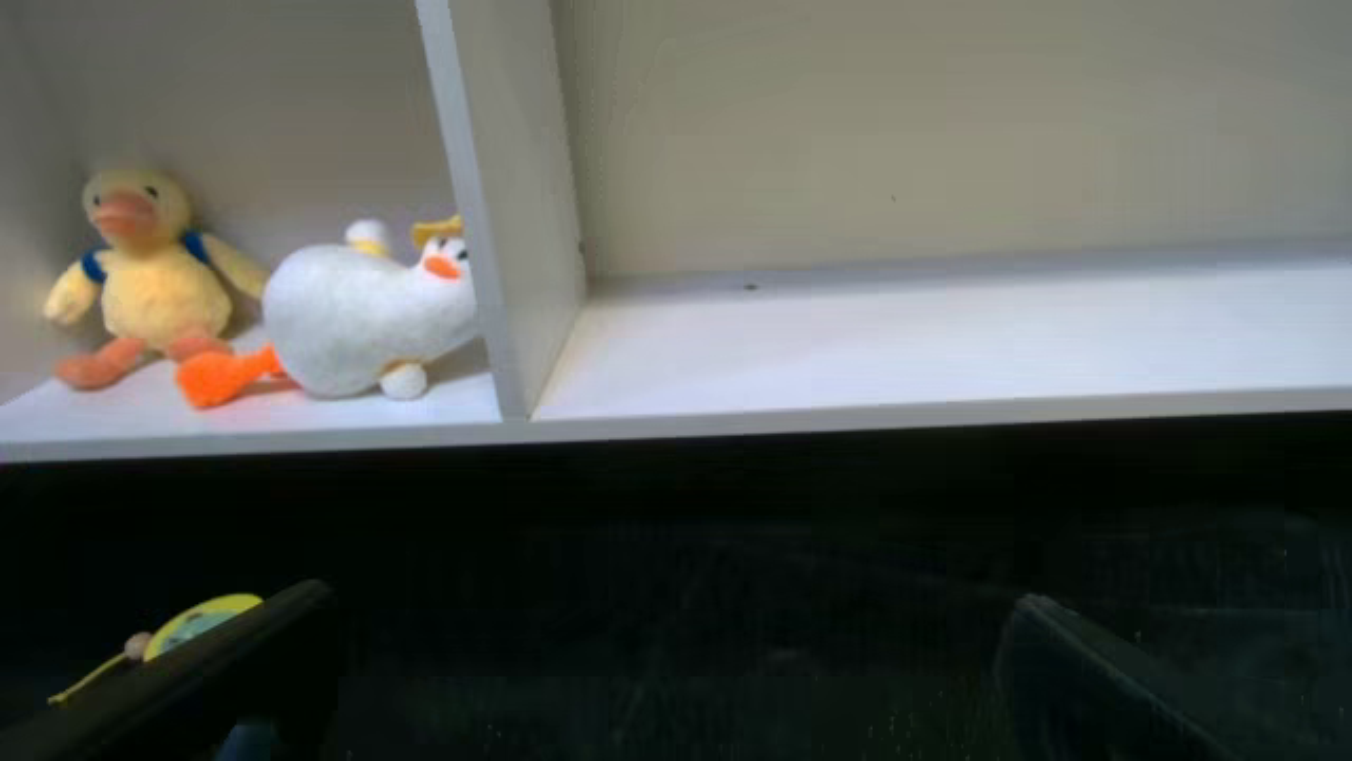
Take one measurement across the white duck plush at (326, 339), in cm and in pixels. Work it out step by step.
True size ≈ 7.4 cm
Endpoints: (322, 245), (329, 395)
Size in pixels = √((329 - 322)² + (395 - 245)²) = 150 px
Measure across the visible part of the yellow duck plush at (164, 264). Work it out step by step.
True size ≈ 11.5 cm
Endpoints: (127, 372), (188, 196)
Size in pixels = √((188 - 127)² + (372 - 196)²) = 186 px
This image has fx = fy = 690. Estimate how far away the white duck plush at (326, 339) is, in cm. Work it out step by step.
Depth = focal length × true size / size in pixels = 690 × 7.4 / 150 = 34.0 cm
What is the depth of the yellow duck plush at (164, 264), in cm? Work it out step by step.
Depth = focal length × true size / size in pixels = 690 × 11.5 / 186 = 42.7 cm
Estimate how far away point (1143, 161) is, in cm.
42.7
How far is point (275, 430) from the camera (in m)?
0.332
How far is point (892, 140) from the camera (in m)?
0.428
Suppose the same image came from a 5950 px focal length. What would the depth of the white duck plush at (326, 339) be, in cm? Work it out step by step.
Depth = focal length × true size / size in pixels = 5950 × 7.4 / 150 = 293.5 cm
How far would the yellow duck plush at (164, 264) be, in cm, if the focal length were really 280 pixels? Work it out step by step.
Depth = focal length × true size / size in pixels = 280 × 11.5 / 186 = 17.3 cm
